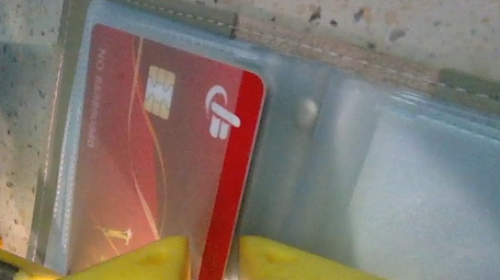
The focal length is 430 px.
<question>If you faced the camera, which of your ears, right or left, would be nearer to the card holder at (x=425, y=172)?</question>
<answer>left</answer>
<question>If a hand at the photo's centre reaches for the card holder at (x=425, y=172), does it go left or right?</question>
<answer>right</answer>
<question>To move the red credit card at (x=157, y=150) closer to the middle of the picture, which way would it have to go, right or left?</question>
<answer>right</answer>
